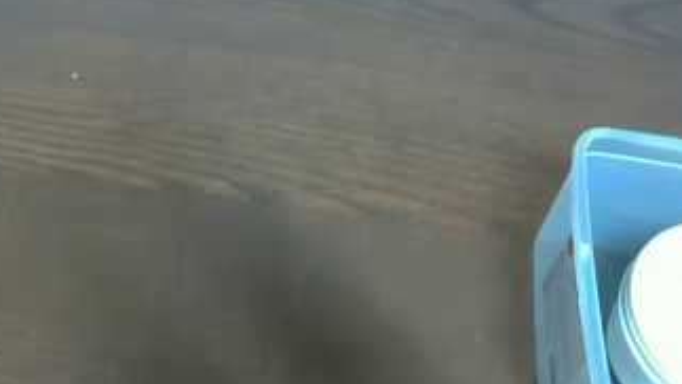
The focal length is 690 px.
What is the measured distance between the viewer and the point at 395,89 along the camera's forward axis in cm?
53.7

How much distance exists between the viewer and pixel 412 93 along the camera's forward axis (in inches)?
21.16

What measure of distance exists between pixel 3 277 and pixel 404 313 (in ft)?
0.803

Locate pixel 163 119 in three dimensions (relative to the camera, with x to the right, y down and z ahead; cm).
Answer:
(-12.8, -5.2, 48.8)

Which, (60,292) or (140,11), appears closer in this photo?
(60,292)

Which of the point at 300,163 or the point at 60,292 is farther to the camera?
the point at 300,163

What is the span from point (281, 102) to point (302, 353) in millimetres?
201

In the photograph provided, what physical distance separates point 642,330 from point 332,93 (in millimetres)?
271

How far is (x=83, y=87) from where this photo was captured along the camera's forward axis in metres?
0.496

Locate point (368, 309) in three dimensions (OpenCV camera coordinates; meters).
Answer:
(0.016, 0.072, 0.419)

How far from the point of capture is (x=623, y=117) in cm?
55.1

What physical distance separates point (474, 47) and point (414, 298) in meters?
0.245

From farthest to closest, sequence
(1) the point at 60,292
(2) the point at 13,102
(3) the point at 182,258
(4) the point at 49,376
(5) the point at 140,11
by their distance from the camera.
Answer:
(5) the point at 140,11
(2) the point at 13,102
(3) the point at 182,258
(1) the point at 60,292
(4) the point at 49,376

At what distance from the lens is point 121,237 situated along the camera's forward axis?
424mm

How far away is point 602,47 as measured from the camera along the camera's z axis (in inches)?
23.57

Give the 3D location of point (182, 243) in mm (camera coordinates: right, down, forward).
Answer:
(-101, 33, 427)

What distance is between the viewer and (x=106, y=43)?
1.728ft

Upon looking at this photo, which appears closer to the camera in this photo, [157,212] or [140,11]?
[157,212]

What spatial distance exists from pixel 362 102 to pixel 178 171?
5.91 inches

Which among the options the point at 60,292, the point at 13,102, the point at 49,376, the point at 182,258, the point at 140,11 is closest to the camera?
the point at 49,376

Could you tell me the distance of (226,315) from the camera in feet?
1.319

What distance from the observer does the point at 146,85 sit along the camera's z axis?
0.506 m

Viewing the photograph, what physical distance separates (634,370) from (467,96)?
24.8 centimetres
